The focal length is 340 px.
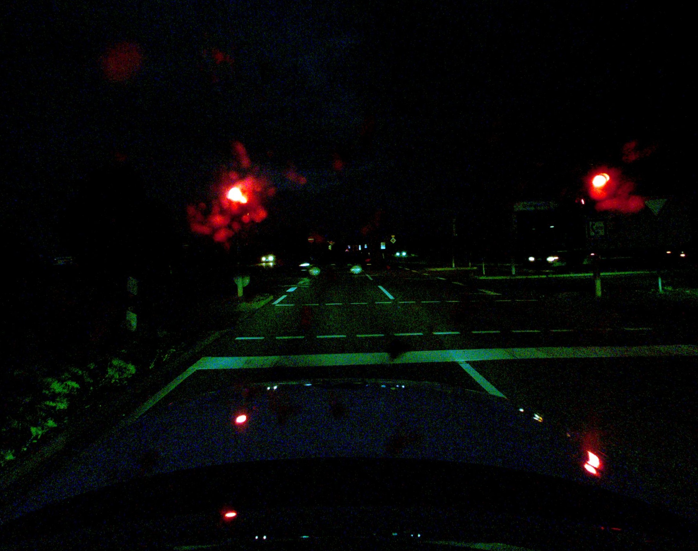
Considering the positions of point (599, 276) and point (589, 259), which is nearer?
point (599, 276)

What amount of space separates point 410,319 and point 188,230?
32.4m

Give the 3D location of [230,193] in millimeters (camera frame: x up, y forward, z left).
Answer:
(2478, 10221, 3630)

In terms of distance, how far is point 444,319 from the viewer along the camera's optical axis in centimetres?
765

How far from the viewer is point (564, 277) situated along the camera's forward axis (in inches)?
653

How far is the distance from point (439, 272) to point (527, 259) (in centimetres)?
1314

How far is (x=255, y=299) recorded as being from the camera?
10.1m

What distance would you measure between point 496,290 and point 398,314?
6.18m

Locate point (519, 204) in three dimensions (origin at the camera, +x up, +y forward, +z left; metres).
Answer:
(3.57, 17.75, -8.66)

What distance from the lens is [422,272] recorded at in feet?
74.9

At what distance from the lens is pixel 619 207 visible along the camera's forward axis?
2279cm

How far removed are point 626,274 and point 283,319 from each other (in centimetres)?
1759

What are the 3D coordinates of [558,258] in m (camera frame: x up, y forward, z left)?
(1.13, 22.51, -13.23)

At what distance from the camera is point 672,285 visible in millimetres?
13077

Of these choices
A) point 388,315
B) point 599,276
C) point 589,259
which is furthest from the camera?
point 589,259

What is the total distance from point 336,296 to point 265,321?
4.31 metres

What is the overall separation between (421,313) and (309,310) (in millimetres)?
2812

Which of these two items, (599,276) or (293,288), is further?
(599,276)

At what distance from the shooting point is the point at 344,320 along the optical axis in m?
7.60

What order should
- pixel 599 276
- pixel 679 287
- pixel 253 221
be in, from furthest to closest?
pixel 599 276 > pixel 679 287 > pixel 253 221

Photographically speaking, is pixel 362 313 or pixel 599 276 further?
pixel 599 276

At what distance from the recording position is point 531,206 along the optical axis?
17.8 metres

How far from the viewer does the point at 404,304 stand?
31.3ft
